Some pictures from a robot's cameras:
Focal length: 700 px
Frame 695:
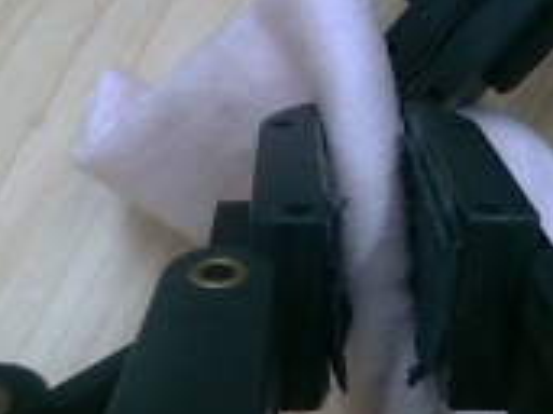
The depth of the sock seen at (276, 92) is 4 in.
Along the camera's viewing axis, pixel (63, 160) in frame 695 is 6 in out.
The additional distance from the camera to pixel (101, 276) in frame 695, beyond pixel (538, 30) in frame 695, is 1 in.
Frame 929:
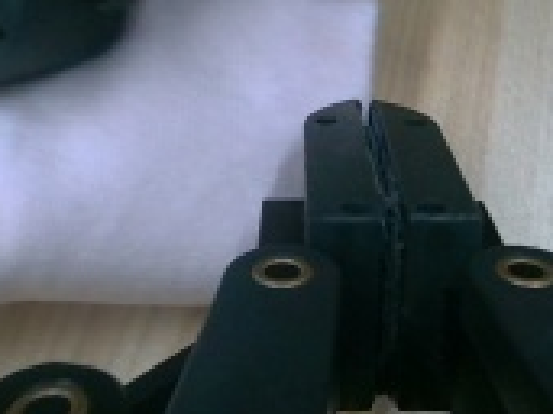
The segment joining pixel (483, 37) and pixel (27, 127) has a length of 3 in.
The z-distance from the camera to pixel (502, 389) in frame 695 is 3 in.
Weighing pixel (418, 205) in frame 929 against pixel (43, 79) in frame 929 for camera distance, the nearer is pixel (418, 205) in frame 929.
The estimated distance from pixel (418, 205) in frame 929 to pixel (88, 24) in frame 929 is 2 in.
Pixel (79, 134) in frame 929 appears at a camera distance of 4 in.
